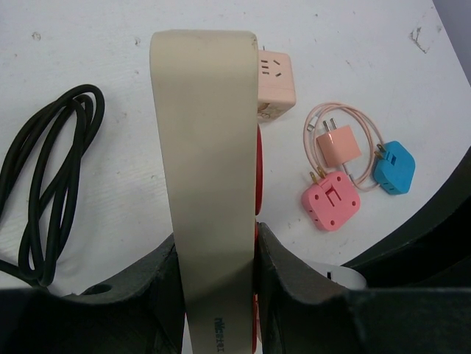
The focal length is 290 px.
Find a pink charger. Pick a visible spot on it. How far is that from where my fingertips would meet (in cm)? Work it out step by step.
Where the fingertips would meet: pixel (224, 226), depth ≈ 14.8 cm
Pink charger: pixel (331, 200), depth ≈ 33.8 cm
Forward = object depth - fingertip depth = 33.8 - 14.8 = 19.0 cm
Right of the fingertips ≈ 11.6 cm
Down from the fingertips ≈ 0.1 cm
Distance = √(forward² + right² + down²) = √(19.0² + 11.6² + 0.1²) = 22.3 cm
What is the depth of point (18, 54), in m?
0.259
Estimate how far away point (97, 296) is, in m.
0.064
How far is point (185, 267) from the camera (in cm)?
10.5
